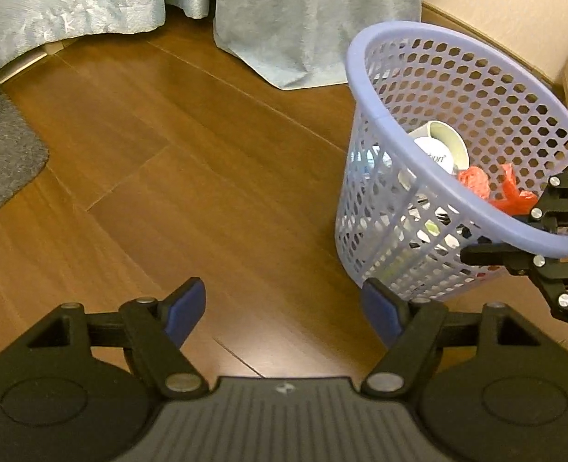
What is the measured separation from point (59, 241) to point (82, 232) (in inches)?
1.16

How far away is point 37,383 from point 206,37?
623 mm

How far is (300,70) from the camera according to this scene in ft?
1.576

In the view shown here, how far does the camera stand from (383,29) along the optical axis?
238mm

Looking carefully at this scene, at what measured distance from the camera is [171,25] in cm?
55.5

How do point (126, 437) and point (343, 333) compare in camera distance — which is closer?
point (126, 437)

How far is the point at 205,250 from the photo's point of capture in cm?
33.6

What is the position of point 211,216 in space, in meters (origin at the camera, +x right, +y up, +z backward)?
(-0.076, 0.015, -0.356)

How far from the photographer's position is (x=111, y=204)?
0.347m

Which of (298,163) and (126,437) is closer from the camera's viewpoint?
(126,437)

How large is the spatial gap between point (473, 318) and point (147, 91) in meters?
0.496

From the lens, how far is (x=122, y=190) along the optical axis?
357 millimetres

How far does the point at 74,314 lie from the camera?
0.268 ft

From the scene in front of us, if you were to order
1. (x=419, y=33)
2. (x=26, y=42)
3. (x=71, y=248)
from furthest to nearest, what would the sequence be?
1. (x=26, y=42)
2. (x=71, y=248)
3. (x=419, y=33)

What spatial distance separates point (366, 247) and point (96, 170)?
0.317m

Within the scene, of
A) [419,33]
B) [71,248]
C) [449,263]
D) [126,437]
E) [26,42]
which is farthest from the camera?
[26,42]

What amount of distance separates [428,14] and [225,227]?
2.416 ft

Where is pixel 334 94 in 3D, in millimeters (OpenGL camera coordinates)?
(77, 206, -491)

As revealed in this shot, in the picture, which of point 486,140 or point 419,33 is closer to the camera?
point 419,33

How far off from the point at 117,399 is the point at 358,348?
10.95 inches

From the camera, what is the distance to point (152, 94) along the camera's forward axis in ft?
1.459

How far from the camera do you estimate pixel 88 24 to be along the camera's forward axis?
17.92 inches

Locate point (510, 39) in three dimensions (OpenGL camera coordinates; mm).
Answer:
(536, 440, -591)
